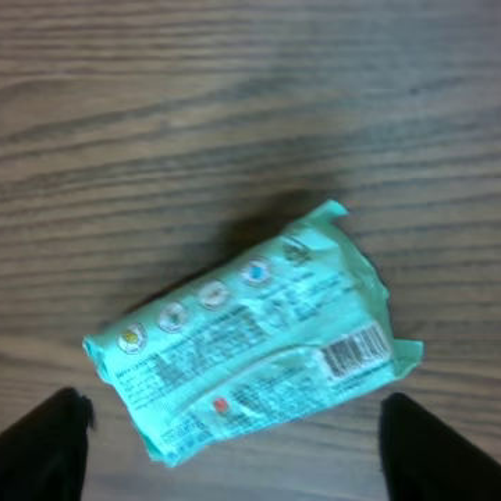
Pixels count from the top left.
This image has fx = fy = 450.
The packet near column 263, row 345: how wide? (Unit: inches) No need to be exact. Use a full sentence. The packet near column 263, row 345 is approximately 3in in width.
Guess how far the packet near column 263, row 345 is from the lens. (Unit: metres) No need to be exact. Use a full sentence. The camera is separated from the packet near column 263, row 345 by 0.18m.
